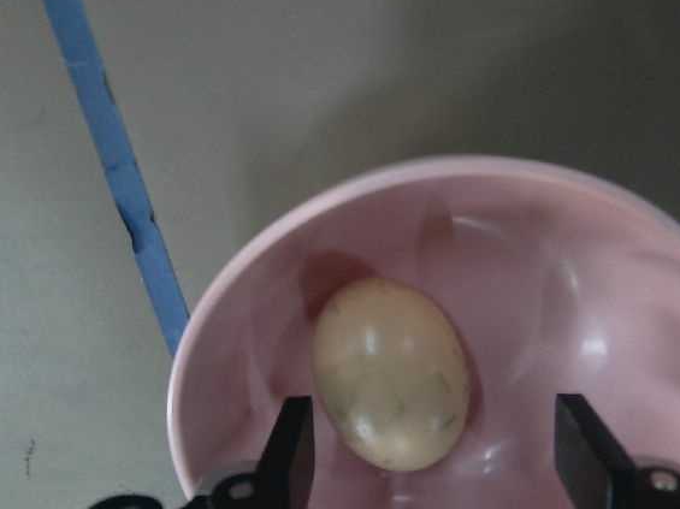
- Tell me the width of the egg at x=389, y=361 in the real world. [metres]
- 0.041 m, roughly.
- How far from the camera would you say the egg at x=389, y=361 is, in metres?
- Roughly 0.144 m.
